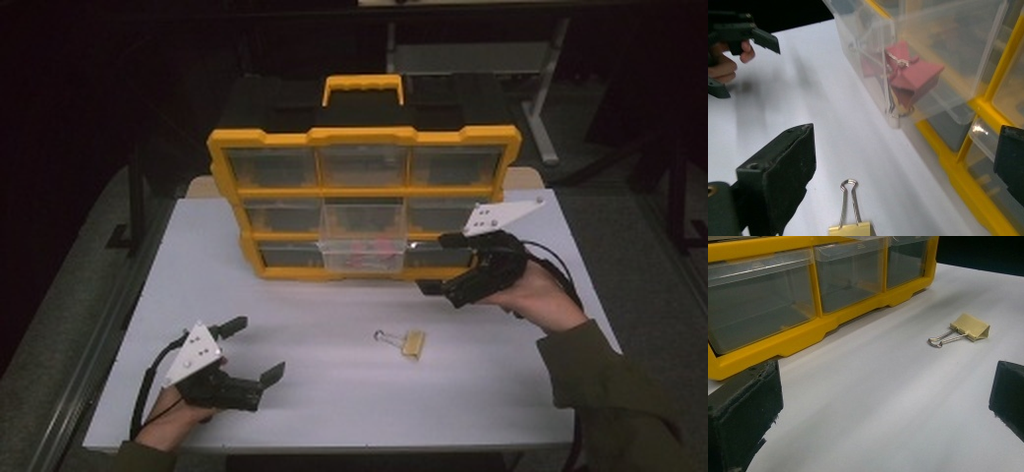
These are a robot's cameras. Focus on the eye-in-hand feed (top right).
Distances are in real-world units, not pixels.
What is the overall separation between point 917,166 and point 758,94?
29.2 cm

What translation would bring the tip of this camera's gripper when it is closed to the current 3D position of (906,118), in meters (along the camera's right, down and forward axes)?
(0.010, -0.006, 0.035)

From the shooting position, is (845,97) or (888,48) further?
(845,97)

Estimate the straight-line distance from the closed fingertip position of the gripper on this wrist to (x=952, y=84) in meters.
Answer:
0.054

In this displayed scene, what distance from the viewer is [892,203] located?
9.18 inches

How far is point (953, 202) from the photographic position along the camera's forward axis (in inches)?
8.86

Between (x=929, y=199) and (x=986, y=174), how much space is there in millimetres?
70

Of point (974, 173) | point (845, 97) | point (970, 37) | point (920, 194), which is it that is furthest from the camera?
point (845, 97)

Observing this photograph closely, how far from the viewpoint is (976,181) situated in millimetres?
211

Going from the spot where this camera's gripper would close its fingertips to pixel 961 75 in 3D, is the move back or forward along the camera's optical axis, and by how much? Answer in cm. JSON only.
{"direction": "forward", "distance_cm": 2.1}

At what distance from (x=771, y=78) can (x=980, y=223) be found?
39.6 cm

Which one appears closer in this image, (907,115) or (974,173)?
(907,115)

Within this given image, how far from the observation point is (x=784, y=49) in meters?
0.471

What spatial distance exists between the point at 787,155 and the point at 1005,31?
5.19 inches

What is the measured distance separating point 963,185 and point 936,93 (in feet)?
0.417

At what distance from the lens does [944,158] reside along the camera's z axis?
235mm

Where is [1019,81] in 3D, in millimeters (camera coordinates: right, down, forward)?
(96, -23, 126)

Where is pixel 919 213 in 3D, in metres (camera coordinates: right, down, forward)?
(0.057, 0.102, 0.223)

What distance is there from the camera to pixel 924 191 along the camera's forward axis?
238 mm

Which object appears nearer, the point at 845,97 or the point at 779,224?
the point at 779,224

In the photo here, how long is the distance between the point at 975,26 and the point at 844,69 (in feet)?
1.038

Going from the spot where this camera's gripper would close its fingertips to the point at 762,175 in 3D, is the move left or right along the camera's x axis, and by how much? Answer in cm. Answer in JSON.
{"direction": "left", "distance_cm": 4.6}

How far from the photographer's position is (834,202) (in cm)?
24.2

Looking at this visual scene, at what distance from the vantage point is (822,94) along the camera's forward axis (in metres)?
0.364

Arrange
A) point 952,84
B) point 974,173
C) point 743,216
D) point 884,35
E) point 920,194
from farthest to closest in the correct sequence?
point 920,194, point 974,173, point 952,84, point 884,35, point 743,216

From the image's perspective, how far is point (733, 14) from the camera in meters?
0.307

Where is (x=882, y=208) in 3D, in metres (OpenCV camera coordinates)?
(0.018, 0.099, 0.232)
